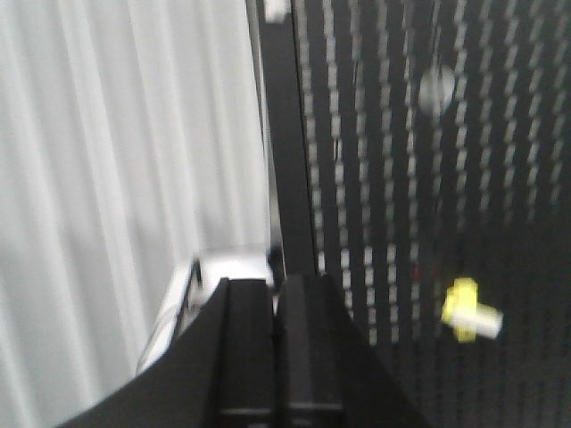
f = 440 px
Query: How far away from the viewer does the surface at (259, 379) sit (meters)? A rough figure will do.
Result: About 0.08 meters.
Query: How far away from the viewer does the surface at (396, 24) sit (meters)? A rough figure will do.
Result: About 0.27 meters.
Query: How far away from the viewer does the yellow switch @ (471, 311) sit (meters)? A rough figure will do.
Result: About 0.30 meters.
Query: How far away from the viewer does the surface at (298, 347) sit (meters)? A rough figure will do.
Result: About 0.08 meters.
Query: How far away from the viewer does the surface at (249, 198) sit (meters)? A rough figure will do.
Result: About 1.05 meters.
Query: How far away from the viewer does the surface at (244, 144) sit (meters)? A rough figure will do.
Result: About 1.02 meters.
